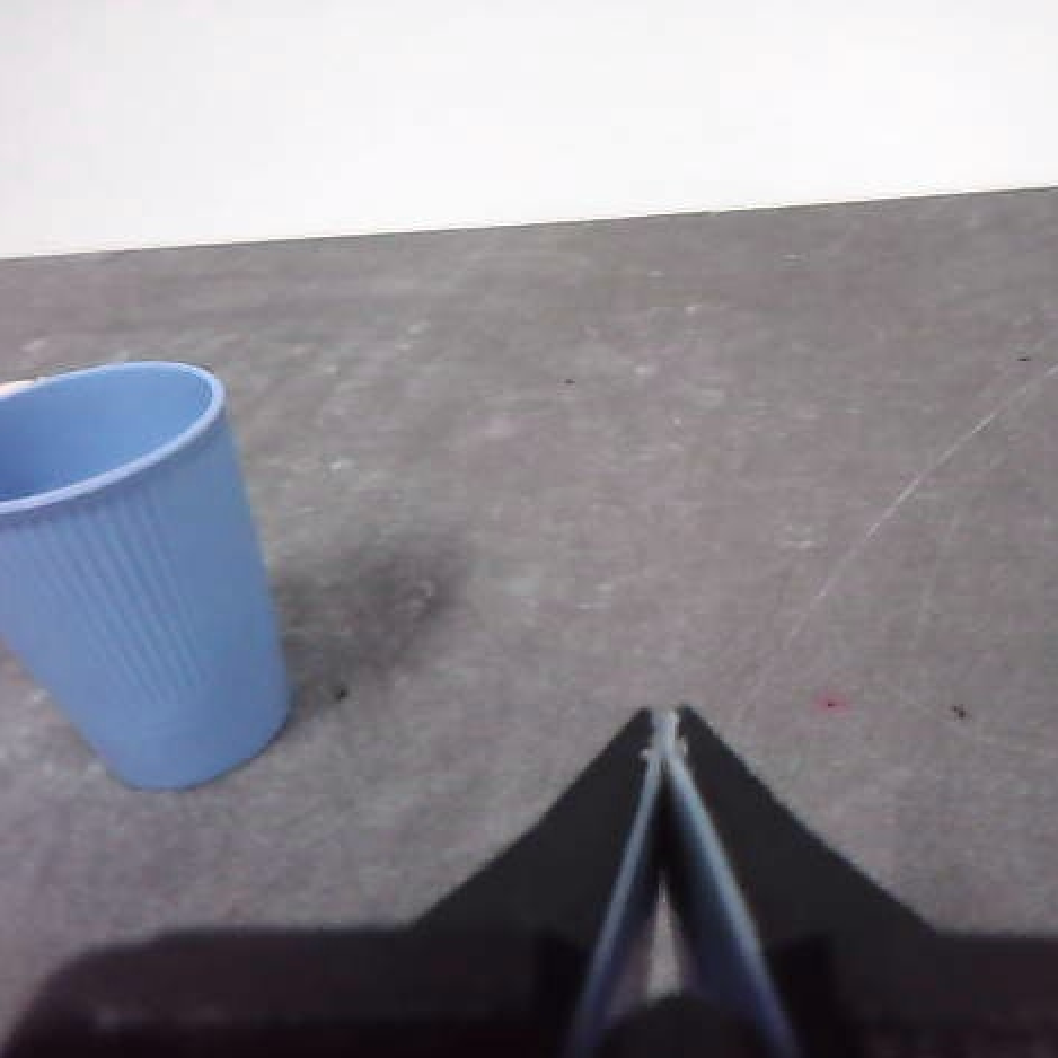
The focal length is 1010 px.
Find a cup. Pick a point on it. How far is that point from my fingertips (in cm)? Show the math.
Where the fingertips would meet: at (664, 734), depth: about 13.4 cm
Cup: at (89, 517), depth: about 24.2 cm
Forward = object depth - fingertip depth = 24.2 - 13.4 = 10.8 cm
Right of the fingertips: about -13.6 cm
Down from the fingertips: about -3.1 cm
Distance = sqrt(forward^2 + right^2 + down^2) = sqrt(10.8^2 + (-13.6)^2 + (-3.1)^2) = 17.6 cm
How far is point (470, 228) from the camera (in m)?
0.75
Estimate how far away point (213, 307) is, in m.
0.66
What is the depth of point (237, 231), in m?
0.77
